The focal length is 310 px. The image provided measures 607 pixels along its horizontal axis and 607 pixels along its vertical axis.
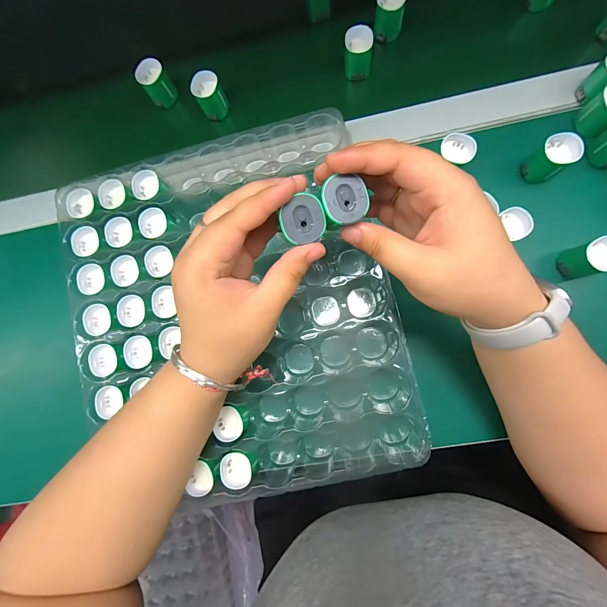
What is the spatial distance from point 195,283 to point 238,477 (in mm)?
201

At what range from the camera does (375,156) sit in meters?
0.165

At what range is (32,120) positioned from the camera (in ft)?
3.405

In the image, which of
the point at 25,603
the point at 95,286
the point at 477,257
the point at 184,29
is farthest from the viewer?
the point at 184,29

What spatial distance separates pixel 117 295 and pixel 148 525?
195mm

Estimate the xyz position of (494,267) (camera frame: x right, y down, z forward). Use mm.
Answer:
(105, -20, 169)

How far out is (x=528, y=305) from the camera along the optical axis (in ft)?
0.587

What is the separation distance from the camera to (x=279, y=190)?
0.551ft

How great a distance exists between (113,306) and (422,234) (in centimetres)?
27.9

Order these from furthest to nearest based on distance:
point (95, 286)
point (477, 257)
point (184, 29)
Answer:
point (184, 29) > point (95, 286) > point (477, 257)

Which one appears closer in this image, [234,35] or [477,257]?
[477,257]

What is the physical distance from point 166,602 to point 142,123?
1616mm

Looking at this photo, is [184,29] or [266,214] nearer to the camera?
[266,214]

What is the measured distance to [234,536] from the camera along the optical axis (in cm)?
64.5

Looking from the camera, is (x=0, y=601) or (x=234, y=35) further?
(x=234, y=35)

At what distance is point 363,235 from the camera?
19.3 cm

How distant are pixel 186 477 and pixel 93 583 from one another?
7.9cm

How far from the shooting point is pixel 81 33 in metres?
1.066

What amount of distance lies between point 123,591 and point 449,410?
1.005 ft

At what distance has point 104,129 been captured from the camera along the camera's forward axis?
4.070 feet

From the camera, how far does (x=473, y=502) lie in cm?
23.0

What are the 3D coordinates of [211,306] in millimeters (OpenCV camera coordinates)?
(-53, 1, 177)

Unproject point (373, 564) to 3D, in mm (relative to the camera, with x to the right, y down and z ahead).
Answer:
(45, 168, 198)
